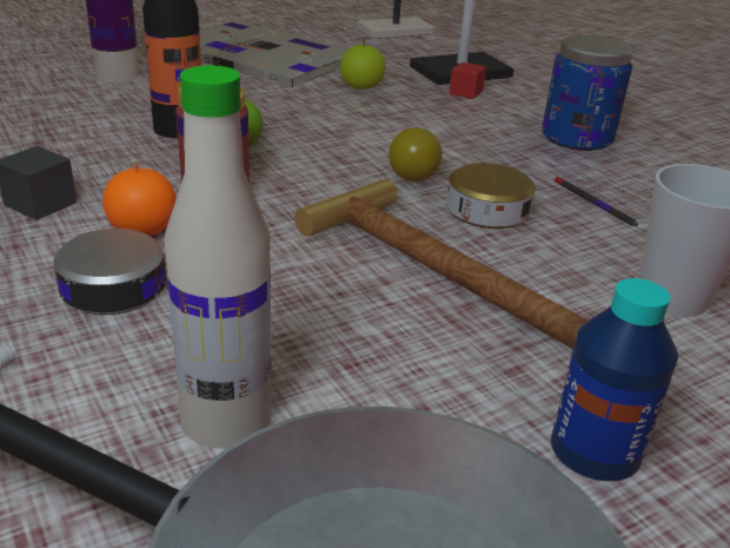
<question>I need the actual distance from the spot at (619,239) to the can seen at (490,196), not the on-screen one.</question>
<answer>It comes to 0.134 m.</answer>
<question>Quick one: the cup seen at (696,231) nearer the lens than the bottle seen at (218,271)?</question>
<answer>No.</answer>
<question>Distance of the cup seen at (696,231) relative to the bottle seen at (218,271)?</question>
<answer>~0.381 m</answer>
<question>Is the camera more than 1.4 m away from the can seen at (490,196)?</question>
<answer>No.</answer>
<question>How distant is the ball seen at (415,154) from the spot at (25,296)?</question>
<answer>Somewhere around 0.400 m.</answer>
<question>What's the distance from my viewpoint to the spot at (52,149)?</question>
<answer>0.878 m.</answer>
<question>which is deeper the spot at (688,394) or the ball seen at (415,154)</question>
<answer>I'd go with the ball seen at (415,154).</answer>
